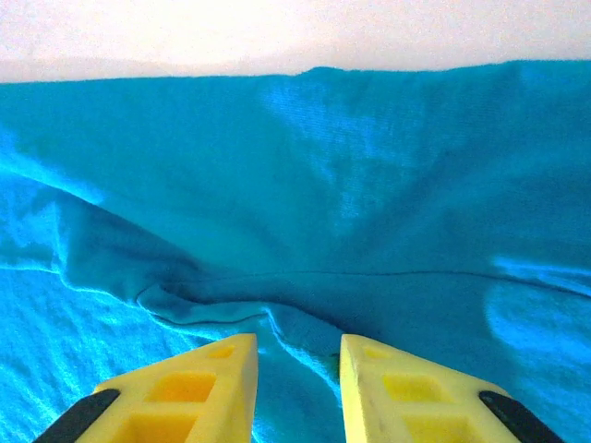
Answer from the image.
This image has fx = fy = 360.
Work out how far pixel x=62, y=409 is from the camera's viewpoint. In cm, please. Tell me briefly.
Depth: 20.2 centimeters.
Tell me how far into the scene the teal cloth at x=304, y=185 sits, measured from the camera. In cm, please. Tell me briefly.
Close to 11.1 centimeters.
Next: pixel x=446, y=235 or pixel x=18, y=81, which is closer to the camera? Tell me briefly.
That would be pixel x=446, y=235.
Which sits closer to the camera, pixel x=279, y=209 or pixel x=118, y=335, in this frame? Tell me briefly.
Pixel x=279, y=209 sits closer.
Tell me how far it is between pixel x=446, y=235 and the teal cloth at x=304, y=185. In cm, please. Tell me briefly.
Straight line: 4.3 centimeters.
please estimate depth for pixel x=522, y=43
In cm, please. Tell me briefly.
Roughly 8.8 centimeters from the viewpoint.
